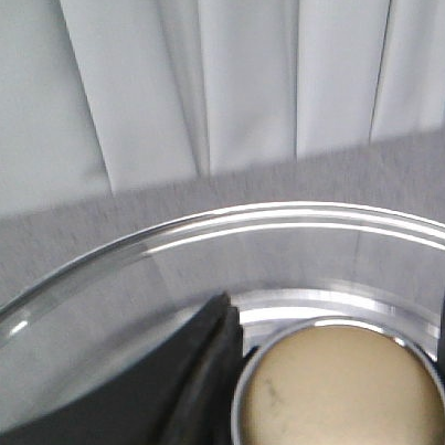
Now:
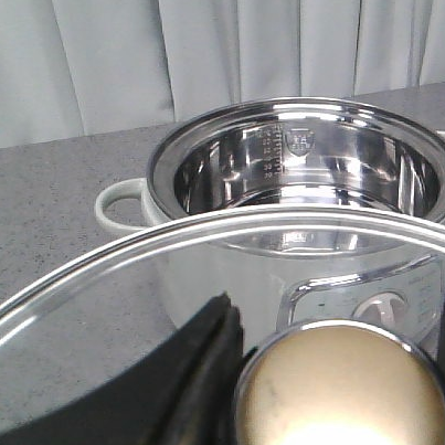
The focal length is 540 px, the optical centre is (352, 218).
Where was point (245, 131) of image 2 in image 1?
hidden
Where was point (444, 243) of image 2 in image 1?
moved
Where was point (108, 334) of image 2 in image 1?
out of view
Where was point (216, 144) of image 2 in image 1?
hidden
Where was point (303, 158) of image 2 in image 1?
hidden
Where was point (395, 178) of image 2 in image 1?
out of view
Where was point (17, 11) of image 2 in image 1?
out of view
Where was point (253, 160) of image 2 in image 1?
hidden
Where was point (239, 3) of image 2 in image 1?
[202, 23]
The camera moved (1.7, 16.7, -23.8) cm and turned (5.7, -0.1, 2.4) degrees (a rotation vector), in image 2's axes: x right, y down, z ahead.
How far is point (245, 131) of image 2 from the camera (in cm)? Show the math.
Match in image 1: hidden, so can't triangulate
Depth ≈ 48.6 cm
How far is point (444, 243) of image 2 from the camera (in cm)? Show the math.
Match in image 1: it moved, so can't triangulate
Depth ≈ 19.5 cm
